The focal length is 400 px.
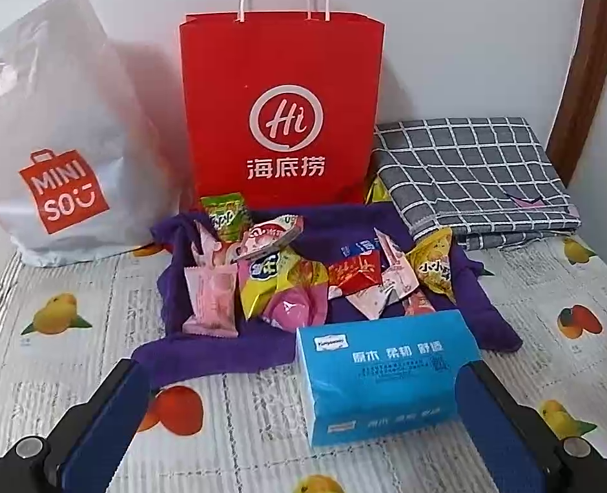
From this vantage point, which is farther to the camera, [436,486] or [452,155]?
[452,155]

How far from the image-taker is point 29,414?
288 millimetres

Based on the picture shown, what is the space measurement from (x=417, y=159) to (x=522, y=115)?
0.281 m

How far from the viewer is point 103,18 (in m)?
0.396

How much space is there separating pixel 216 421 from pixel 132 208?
261mm

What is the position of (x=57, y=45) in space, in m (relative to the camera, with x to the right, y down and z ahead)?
(-0.225, -0.186, 0.280)

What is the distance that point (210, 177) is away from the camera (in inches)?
18.52

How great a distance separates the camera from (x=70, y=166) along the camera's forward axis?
1.223 feet

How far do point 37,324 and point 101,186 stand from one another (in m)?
0.173

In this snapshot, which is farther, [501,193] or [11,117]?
[501,193]

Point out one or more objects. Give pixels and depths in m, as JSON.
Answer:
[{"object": "folded grey checked cloth", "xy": [471, 177], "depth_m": 0.560}, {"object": "white Miniso plastic bag", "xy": [51, 142], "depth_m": 0.344}, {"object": "red paper bag", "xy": [281, 97], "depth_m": 0.422}, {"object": "purple cloth", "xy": [194, 352], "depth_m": 0.333}, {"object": "blue tissue pack", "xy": [384, 374], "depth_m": 0.293}]

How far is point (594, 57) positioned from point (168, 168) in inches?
29.76

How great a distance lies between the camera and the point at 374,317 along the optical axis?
1.315 ft

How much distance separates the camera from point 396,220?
0.517m

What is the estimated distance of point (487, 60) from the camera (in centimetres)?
55.8

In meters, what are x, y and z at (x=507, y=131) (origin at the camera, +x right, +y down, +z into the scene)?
(0.358, -0.204, 0.615)

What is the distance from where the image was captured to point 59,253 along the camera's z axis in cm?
44.1

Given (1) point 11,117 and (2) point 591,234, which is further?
(2) point 591,234
